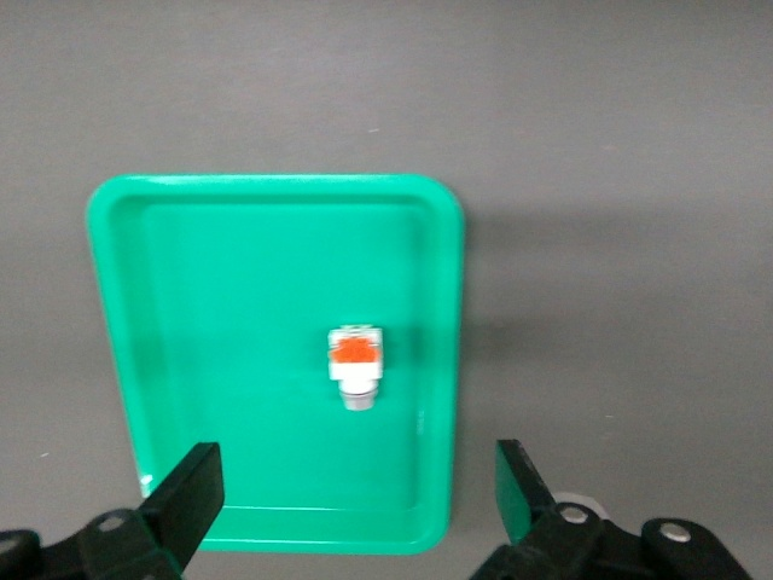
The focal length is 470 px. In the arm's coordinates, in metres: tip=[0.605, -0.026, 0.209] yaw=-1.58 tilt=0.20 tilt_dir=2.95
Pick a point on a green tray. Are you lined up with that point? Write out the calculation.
Green tray: pixel (230, 274)
Spot straight below the gripper: (386, 298)
Offset right in the picture: about -0.121 m
Offset up in the picture: about 0.021 m
Picture right, in the arm's axes = (cos(yaw), sin(yaw)) = (cos(-1.58), sin(-1.58)) = (-0.009, -1.000)
Picture up, in the arm's axes = (-sin(yaw), cos(yaw)) = (1.000, -0.009)
Move = offset right * picture right + offset up * picture up = -0.121 * (-0.009, -1.000) + 0.021 * (1.000, -0.009) = (0.022, 0.121) m
Goal = tip + move = (0.605, -0.026) + (0.022, 0.121) = (0.627, 0.095) m
Length of the move = sqrt(0.022^2 + 0.121^2) = 0.123 m
Lined up (within 0.02 m)? 0.123 >= 0.02, so no
